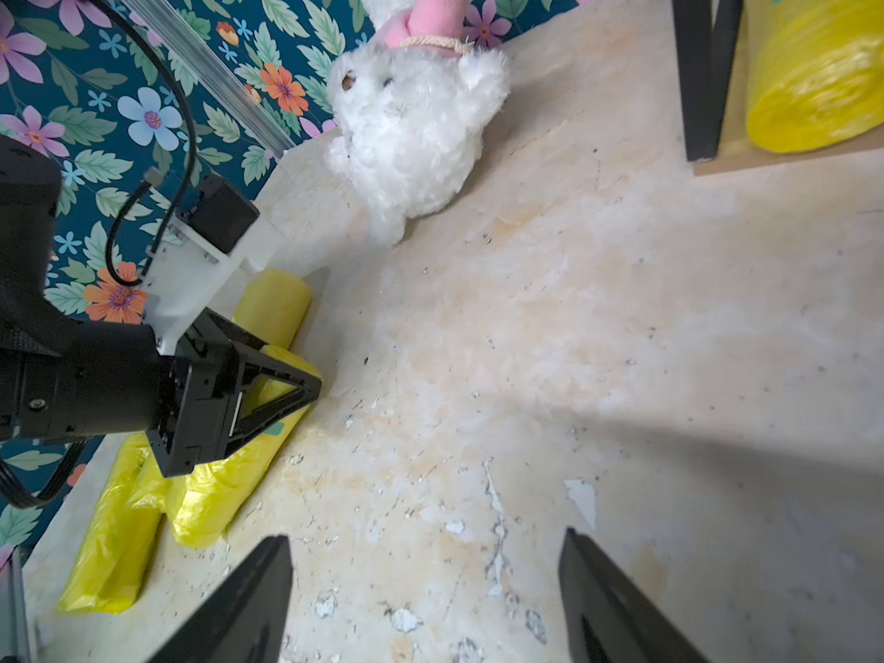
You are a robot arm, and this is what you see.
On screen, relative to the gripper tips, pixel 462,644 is lower.
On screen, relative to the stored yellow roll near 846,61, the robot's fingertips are lower.
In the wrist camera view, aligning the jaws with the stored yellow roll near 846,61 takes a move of 151 millimeters right and 109 millimeters up.
